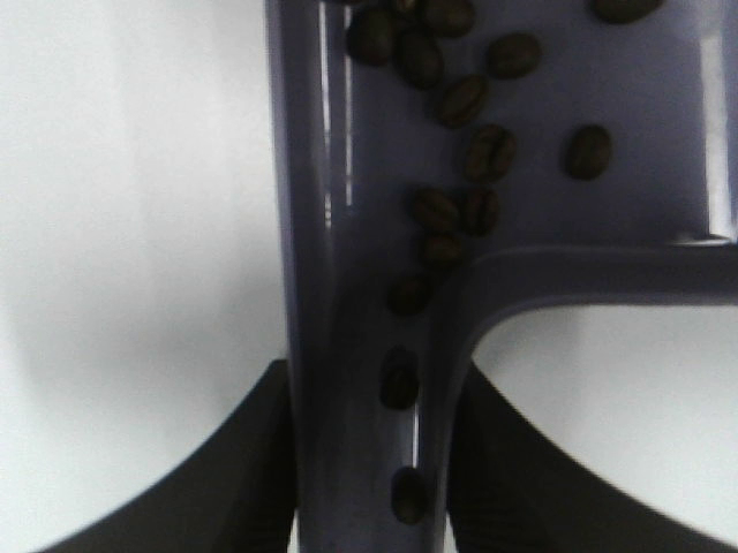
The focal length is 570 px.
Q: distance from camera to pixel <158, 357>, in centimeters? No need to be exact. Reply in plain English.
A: In camera coordinates, pixel <158, 357> has a depth of 14cm.
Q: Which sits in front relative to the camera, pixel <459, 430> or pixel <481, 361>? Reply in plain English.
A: Comparing pixel <459, 430> with pixel <481, 361>, the nearer to the camera is pixel <459, 430>.
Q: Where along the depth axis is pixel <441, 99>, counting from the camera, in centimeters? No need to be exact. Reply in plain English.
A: Looking through the camera, pixel <441, 99> is about 12cm away.
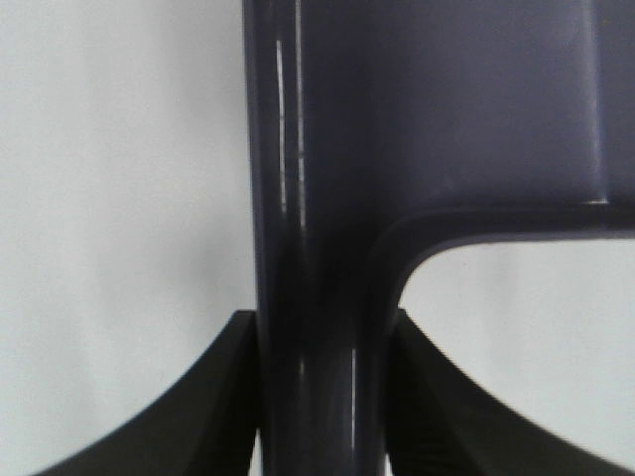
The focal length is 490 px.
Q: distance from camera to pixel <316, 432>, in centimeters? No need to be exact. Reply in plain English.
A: In camera coordinates, pixel <316, 432> has a depth of 13cm.
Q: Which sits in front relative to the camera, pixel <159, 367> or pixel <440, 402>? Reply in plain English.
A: Comparing pixel <159, 367> with pixel <440, 402>, the nearer to the camera is pixel <440, 402>.
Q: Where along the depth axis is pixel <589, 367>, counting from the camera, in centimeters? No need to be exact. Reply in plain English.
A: Looking through the camera, pixel <589, 367> is about 24cm away.
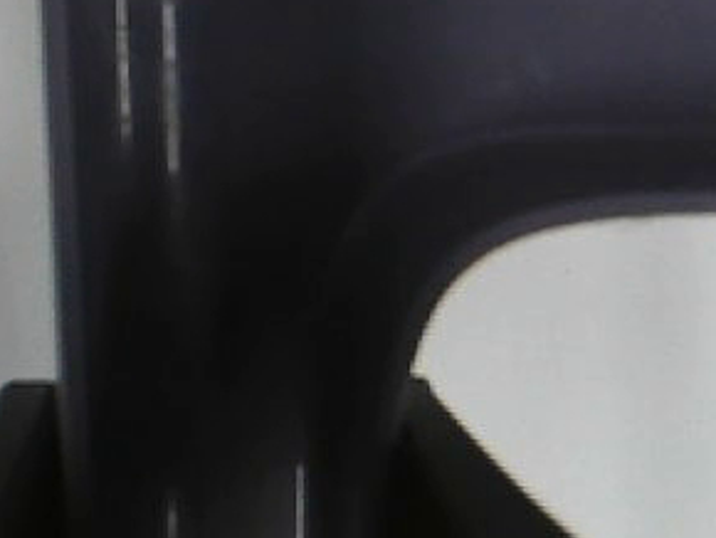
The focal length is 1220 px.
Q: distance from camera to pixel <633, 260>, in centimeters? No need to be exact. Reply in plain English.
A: In camera coordinates, pixel <633, 260> has a depth of 23cm.
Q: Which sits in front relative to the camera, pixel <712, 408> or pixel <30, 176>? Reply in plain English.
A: Comparing pixel <712, 408> with pixel <30, 176>, the nearer to the camera is pixel <30, 176>.
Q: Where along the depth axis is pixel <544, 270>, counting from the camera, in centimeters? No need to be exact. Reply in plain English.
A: Looking through the camera, pixel <544, 270> is about 23cm away.
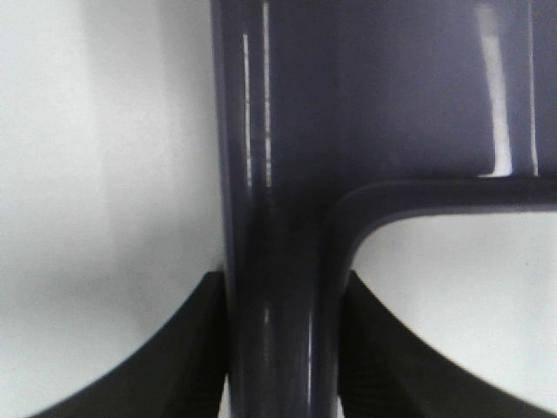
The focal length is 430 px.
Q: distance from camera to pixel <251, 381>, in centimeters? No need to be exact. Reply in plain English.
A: In camera coordinates, pixel <251, 381> has a depth of 14cm.
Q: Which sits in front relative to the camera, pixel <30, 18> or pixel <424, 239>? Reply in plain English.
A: Comparing pixel <30, 18> with pixel <424, 239>, the nearer to the camera is pixel <30, 18>.
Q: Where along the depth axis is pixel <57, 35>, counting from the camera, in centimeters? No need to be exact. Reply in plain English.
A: Looking through the camera, pixel <57, 35> is about 11cm away.
